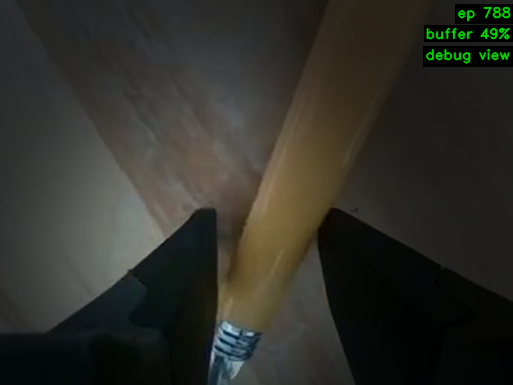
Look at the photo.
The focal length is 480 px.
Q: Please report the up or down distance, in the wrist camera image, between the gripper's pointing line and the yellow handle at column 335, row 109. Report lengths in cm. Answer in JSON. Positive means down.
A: {"down_cm": -2.9}
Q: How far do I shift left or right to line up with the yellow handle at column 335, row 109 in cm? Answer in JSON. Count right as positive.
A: {"right_cm": 1.2}
